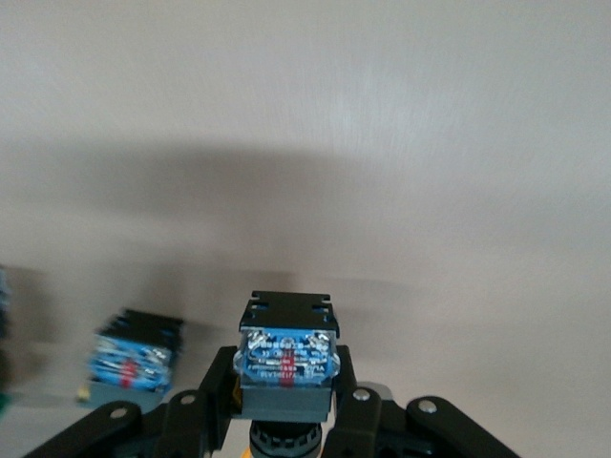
The distance from the camera to the spot at pixel (567, 74) comes out to 17.6 centimetres.
The depth of the spot at pixel (363, 311) is 20.1 centimetres.
The spot at pixel (272, 161) appears at a camera distance of 18.0 centimetres.
